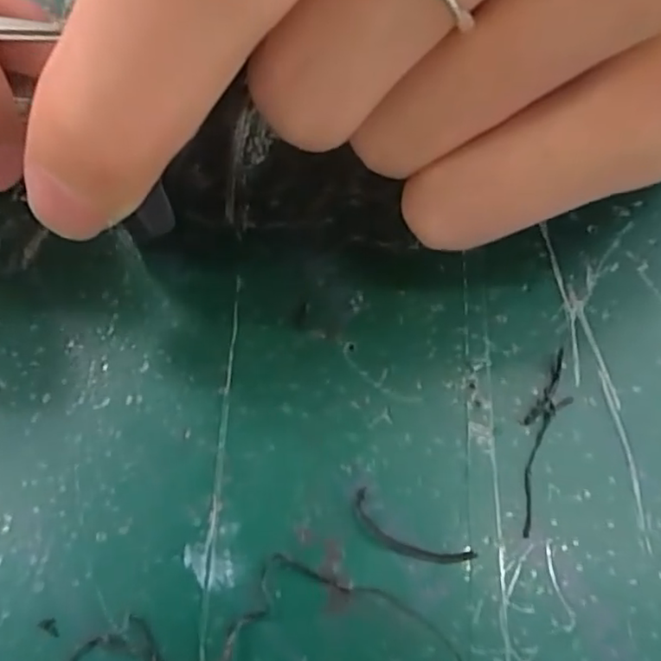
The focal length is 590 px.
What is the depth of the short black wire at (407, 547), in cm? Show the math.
Endpoints: (355, 492), (473, 559)
True span: about 2.0 cm
Apparent span = sqrt((473 - 355)^2 + (559 - 492)^2) = 136 px
Distance from the camera = focal length * true span / apparent span = 590 * 2.0 / 136 = 8.7 cm
